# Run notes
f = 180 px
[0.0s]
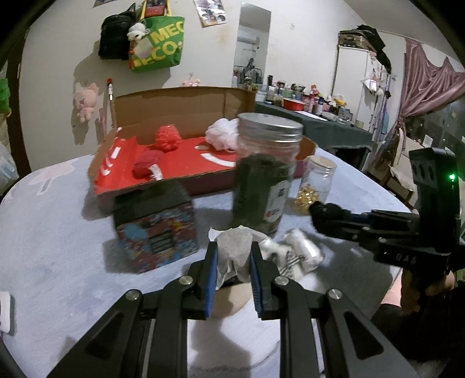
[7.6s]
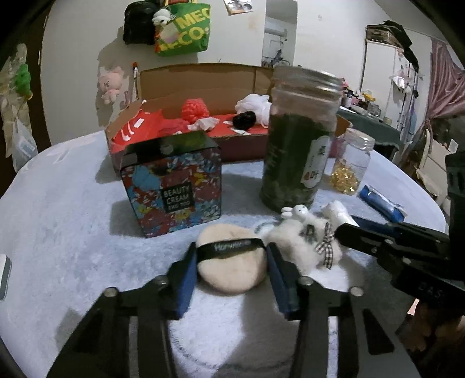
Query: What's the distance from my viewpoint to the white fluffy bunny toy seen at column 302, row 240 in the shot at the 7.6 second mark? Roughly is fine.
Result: 0.12 m, roughly.
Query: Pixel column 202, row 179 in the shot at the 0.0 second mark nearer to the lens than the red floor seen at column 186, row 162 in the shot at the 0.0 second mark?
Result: Yes
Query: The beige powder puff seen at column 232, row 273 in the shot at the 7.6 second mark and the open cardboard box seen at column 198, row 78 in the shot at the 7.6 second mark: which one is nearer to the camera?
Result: The beige powder puff is the nearer one.
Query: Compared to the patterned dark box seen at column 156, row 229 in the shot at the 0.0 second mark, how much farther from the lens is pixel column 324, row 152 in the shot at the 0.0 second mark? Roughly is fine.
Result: Estimated 0.36 m.
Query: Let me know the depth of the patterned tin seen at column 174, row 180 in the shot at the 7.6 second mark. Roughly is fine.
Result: 0.11 m.
